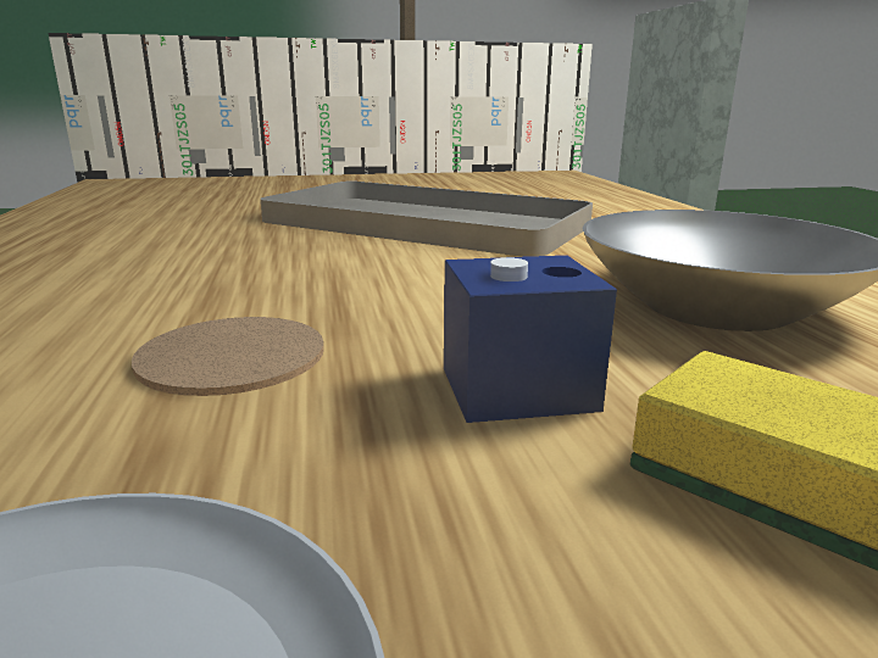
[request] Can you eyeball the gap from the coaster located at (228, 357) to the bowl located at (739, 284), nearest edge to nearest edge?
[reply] 7 in
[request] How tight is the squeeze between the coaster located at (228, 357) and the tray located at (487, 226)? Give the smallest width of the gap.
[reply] 9 in
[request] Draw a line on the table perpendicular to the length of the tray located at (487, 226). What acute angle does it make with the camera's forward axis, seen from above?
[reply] 28 deg
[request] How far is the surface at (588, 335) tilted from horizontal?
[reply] 90 deg
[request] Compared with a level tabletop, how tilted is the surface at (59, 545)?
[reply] 26 deg
